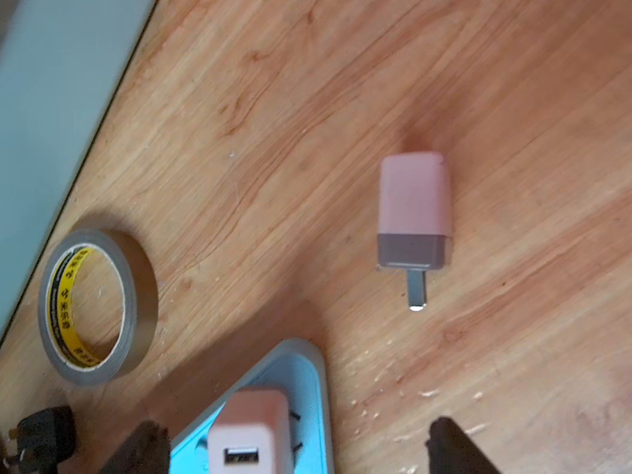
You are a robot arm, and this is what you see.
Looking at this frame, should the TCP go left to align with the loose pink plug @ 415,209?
No.
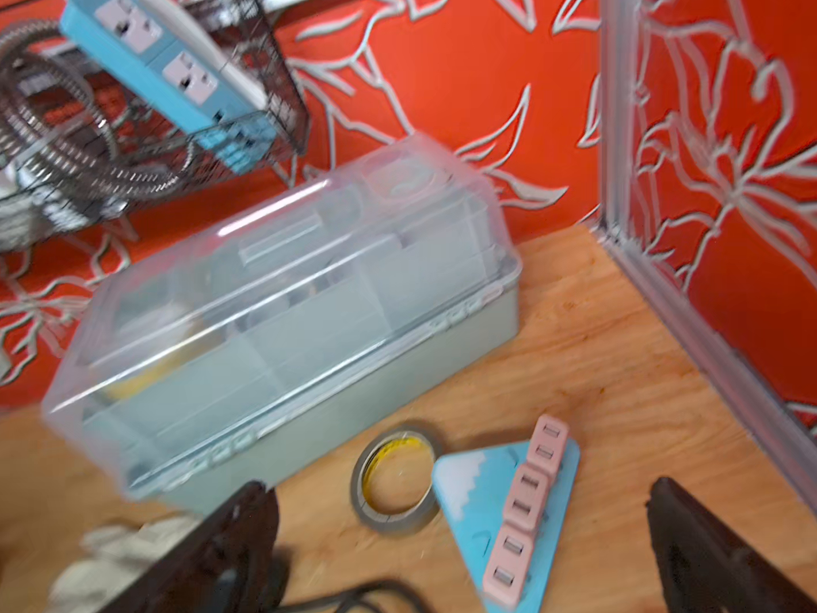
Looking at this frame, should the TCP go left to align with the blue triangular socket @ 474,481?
No.
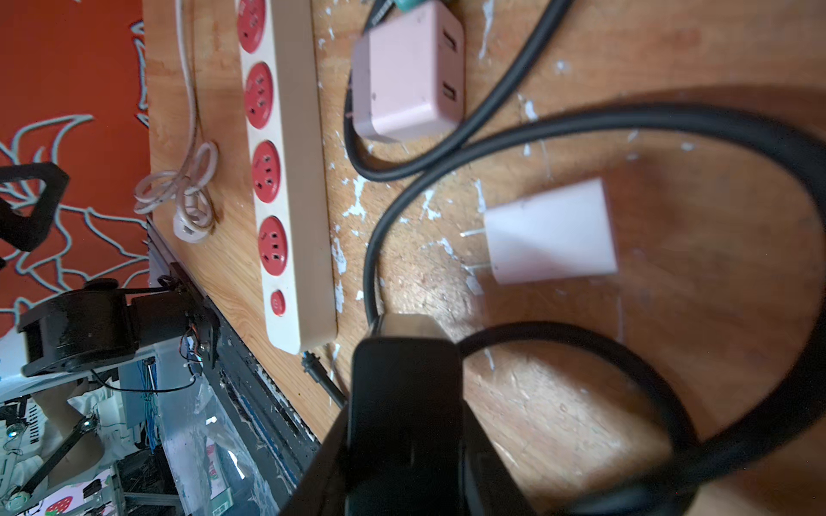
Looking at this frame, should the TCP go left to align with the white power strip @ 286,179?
Yes.
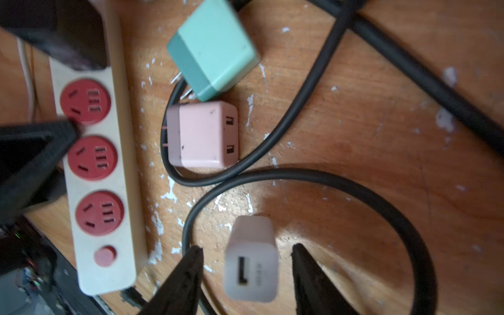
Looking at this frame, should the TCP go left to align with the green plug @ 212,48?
Yes.
